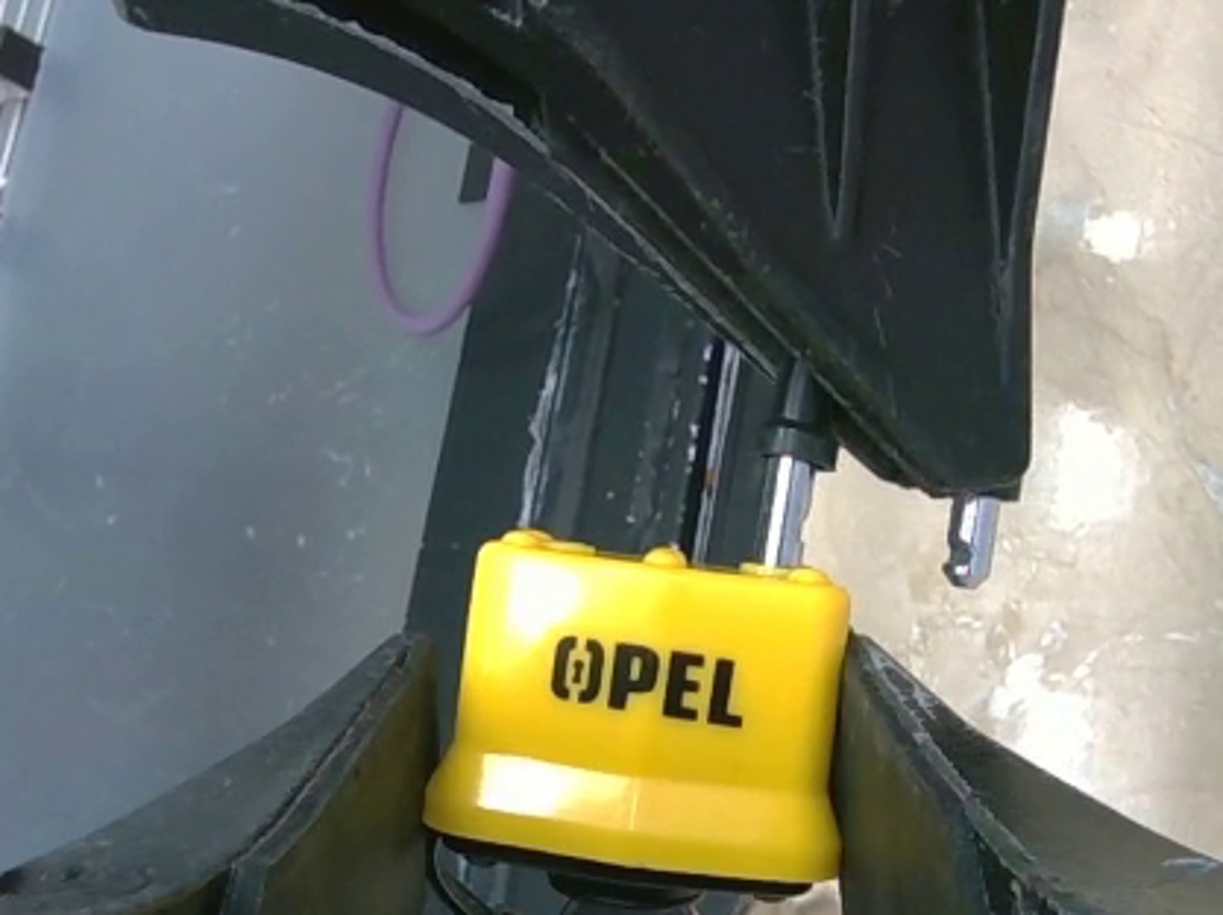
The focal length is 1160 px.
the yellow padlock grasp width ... 1.7 in
